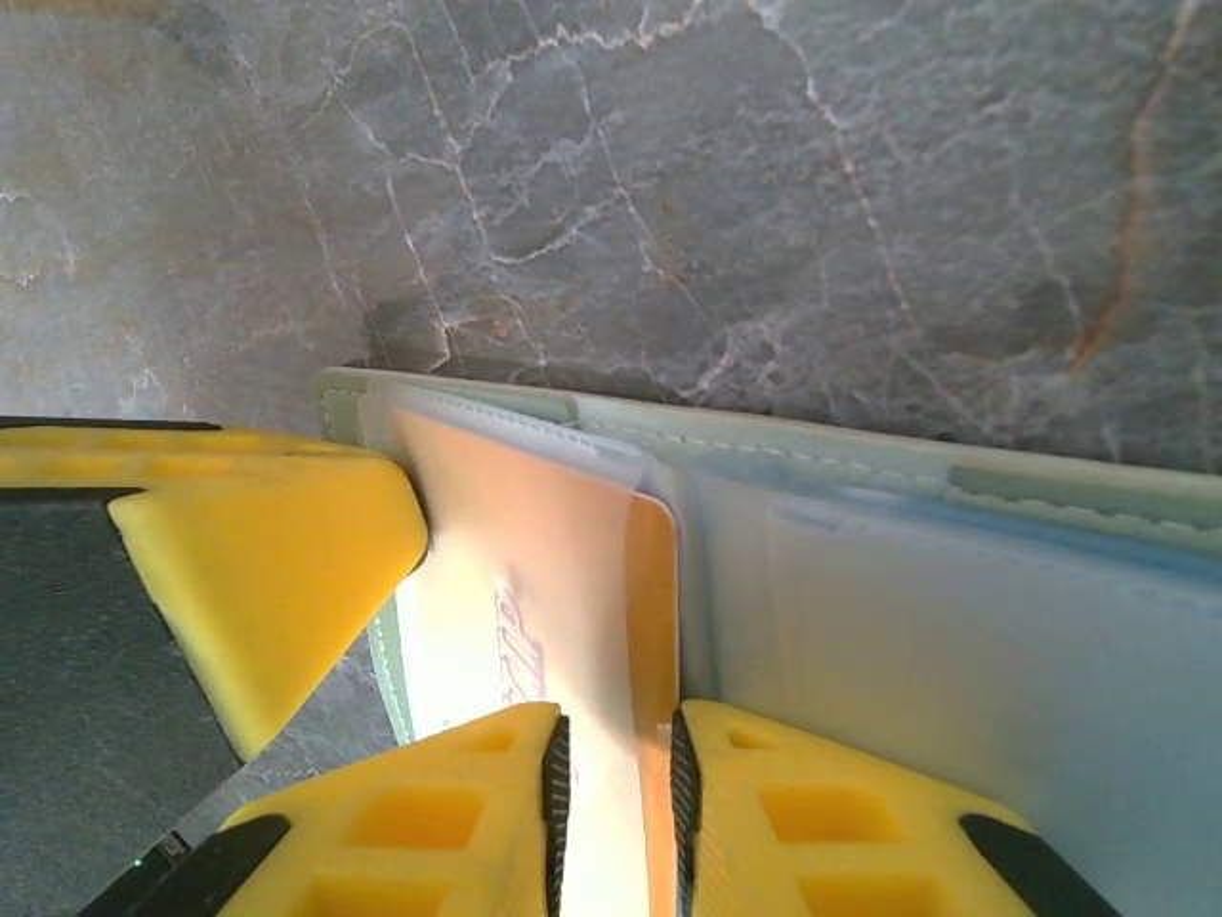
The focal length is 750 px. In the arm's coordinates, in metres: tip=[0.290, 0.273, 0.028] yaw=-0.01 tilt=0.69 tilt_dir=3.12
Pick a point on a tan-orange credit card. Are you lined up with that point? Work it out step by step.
Tan-orange credit card: pixel (541, 597)
Spot straight below the gripper: (640, 715)
Gap right in the image ~ -0.017 m
Gap up in the image ~ 0.010 m
Image right, in the arm's axes = (cos(yaw), sin(yaw)) = (cos(-0.01), sin(-0.01)) = (1.000, -0.010)
Image up, in the arm's axes = (-sin(yaw), cos(yaw)) = (0.010, 1.000)
Move = gap right * image right + gap up * image up = -0.017 * (1.000, -0.010) + 0.010 * (0.010, 1.000) = (-0.017, 0.010) m
Goal = tip + move = (0.290, 0.273) + (-0.017, 0.010) = (0.273, 0.283) m
Distance to move = sqrt((-0.017)**2 + 0.010**2) = 0.01972 m
Lined up (within 0.02 m)? 0.01972 < 0.02, so yes
